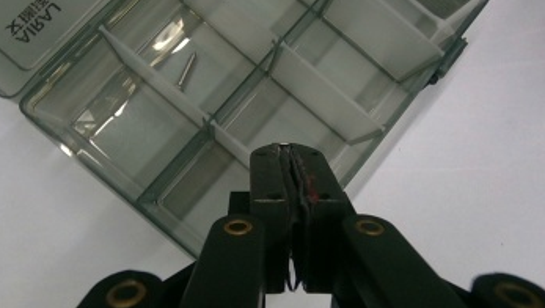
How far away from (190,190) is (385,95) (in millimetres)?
126

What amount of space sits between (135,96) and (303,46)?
0.328 feet

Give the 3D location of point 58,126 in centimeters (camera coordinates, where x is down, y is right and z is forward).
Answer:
(-1.5, -11.5, 17.4)

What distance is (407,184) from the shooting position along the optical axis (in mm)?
203

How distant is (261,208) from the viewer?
0.218 ft

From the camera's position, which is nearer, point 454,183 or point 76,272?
point 76,272

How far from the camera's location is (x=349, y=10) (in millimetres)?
184

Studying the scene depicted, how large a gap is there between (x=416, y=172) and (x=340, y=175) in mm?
47

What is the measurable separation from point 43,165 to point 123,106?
0.052 m

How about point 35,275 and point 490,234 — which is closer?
point 35,275

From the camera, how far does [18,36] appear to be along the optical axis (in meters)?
0.158

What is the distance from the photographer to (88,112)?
0.177m

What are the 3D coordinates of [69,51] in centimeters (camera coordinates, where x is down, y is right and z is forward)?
(-4.5, -8.8, 14.1)

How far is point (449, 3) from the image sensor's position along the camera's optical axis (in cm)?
19.8

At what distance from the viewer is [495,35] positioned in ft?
0.738

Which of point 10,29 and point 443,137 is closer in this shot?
point 10,29

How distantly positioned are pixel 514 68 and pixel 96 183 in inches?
10.23

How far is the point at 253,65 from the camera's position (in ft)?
0.637

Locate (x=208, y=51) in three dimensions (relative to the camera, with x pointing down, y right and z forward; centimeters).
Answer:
(-5.8, -3.7, 19.1)

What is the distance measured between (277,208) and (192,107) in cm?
10.9

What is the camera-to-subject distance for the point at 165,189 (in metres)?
0.178
